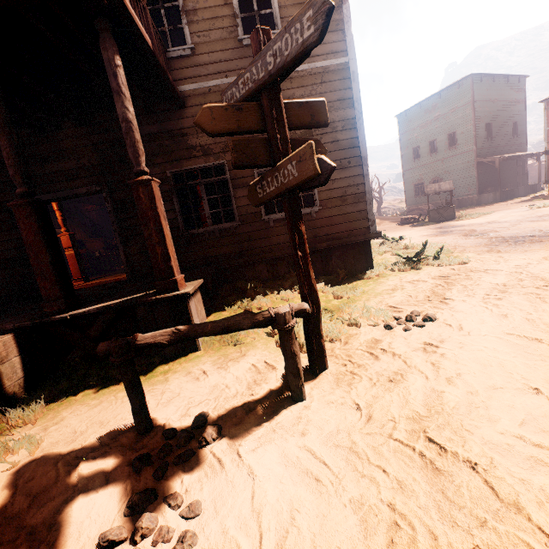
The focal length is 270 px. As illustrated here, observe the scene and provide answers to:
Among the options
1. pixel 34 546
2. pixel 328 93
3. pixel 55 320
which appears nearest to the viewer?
pixel 34 546

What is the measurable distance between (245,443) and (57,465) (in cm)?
165

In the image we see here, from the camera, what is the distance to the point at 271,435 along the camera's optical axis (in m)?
2.25

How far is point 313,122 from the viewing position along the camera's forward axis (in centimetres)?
282

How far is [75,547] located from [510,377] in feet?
11.3

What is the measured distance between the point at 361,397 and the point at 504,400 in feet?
3.55

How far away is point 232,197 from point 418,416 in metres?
5.72

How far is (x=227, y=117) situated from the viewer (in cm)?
256

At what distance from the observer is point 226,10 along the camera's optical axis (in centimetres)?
596

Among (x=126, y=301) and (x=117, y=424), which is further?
(x=126, y=301)

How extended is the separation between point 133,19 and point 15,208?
9.84 ft

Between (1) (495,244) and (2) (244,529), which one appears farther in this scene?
(1) (495,244)

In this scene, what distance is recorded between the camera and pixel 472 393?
2316mm

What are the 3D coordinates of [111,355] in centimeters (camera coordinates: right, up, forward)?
(-147, -73, 248)

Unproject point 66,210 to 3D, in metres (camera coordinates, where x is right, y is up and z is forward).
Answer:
(-10.87, 3.34, 14.34)

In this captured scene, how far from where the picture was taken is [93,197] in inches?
586

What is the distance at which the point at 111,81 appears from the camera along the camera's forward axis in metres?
3.66

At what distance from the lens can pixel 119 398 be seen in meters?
3.28

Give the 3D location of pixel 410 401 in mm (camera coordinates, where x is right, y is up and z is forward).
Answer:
(1144, -1072, 2311)

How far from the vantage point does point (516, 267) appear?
543 centimetres

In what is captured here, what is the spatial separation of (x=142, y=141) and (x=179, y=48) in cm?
212

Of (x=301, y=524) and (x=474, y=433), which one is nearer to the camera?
(x=301, y=524)

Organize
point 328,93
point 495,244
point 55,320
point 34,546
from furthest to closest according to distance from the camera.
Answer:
point 495,244 > point 328,93 > point 55,320 > point 34,546
